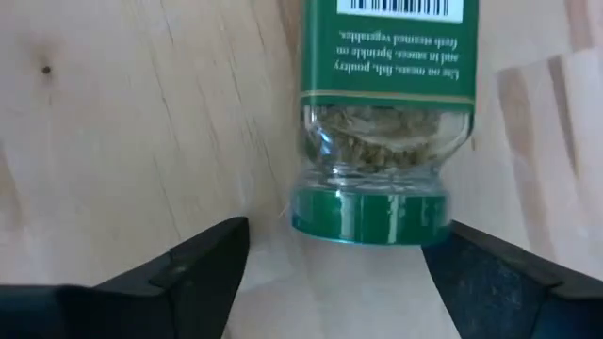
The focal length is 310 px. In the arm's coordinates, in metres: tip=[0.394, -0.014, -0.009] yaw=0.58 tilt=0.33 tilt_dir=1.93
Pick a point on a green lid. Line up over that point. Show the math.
Green lid: pixel (366, 212)
Spot straight below the gripper: (332, 225)
Offset right in the image: about 0.002 m
Offset up in the image: about 0.010 m
Image right, in the arm's axes = (cos(yaw), sin(yaw)) = (cos(0.58), sin(0.58)) = (0.836, 0.548)
Image up, in the arm's axes = (-sin(yaw), cos(yaw)) = (-0.548, 0.836)
Move = offset right * image right + offset up * image up = 0.002 * (0.836, 0.548) + 0.010 * (-0.548, 0.836) = (-0.004, 0.009) m
New position = tip + move = (0.394, -0.014) + (-0.004, 0.009) = (0.390, -0.005) m
Length of the move = sqrt((-0.004)^2 + 0.009^2) = 0.010 m
Lined up before the move (within 0.02 m)? 0.010 < 0.02, so yes
